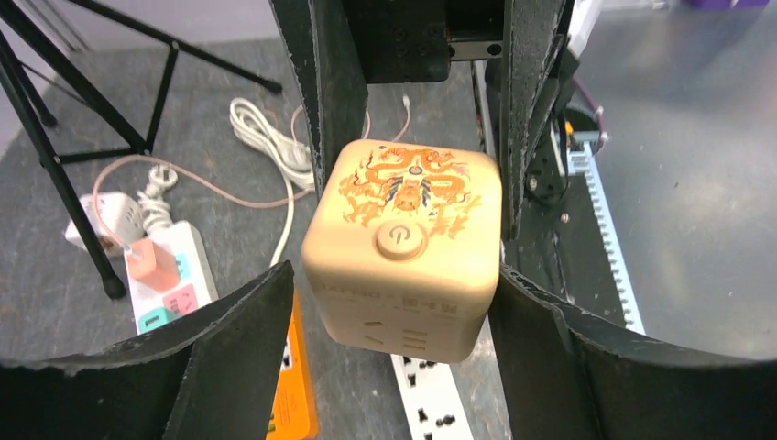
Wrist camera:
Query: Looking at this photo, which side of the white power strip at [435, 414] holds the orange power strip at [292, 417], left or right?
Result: left
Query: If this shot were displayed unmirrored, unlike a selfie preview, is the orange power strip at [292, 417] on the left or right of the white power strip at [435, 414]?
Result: left
